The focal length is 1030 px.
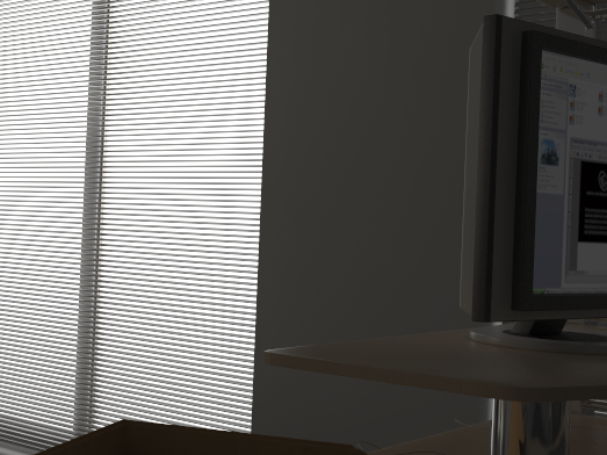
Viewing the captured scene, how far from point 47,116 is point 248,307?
1419 millimetres

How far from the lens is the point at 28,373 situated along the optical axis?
4130 mm

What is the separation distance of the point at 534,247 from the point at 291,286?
203 cm

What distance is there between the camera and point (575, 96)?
1.36 m

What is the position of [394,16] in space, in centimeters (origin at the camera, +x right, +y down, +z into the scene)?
(27, -63, 311)

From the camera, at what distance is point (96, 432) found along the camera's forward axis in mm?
917

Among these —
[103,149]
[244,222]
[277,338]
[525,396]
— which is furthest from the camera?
[103,149]

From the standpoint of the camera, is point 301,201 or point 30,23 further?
point 30,23

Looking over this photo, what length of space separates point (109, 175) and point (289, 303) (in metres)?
1.14

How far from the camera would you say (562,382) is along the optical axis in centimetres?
110

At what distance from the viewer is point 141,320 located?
394 cm

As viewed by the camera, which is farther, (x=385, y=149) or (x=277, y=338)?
(x=277, y=338)

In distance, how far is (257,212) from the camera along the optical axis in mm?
3473

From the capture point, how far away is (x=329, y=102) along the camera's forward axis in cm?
324

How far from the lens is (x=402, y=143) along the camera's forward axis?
308cm

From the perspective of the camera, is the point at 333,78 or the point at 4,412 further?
the point at 4,412

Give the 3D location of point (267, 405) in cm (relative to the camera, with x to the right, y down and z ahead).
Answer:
(-12, 58, 335)

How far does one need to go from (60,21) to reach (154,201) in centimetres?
96

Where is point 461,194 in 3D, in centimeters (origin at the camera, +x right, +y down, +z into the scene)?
(45, -9, 297)

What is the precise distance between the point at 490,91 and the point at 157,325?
103 inches

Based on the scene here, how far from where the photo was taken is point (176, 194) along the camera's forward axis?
3681 millimetres

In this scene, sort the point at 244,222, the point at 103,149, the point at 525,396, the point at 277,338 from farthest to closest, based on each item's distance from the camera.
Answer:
the point at 103,149
the point at 244,222
the point at 277,338
the point at 525,396

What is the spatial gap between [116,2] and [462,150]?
1.65m
